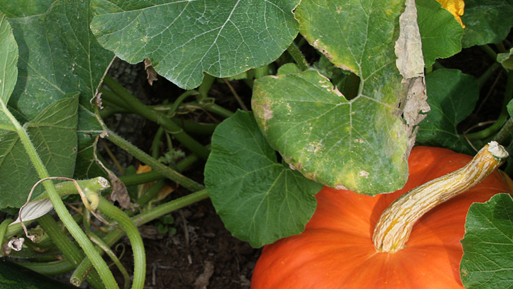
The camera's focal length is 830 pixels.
<question>Tell me the distance from the viewpoint to the pumpkin stem seen at (432, 197).
[A] 103 centimetres
[B] 152 centimetres
[C] 47 centimetres
[D] 70 centimetres</question>
<answer>[D] 70 centimetres</answer>
<question>Looking at this photo, what's the depth of the large green leaf seen at (331, 115)?
[A] 125 centimetres
[B] 67 centimetres</question>
<answer>[B] 67 centimetres</answer>
<question>Check whether the distance from the camera to the green vine stem seen at (73, 224) is below 50 centimetres.
[A] No
[B] Yes</question>
<answer>[A] No</answer>
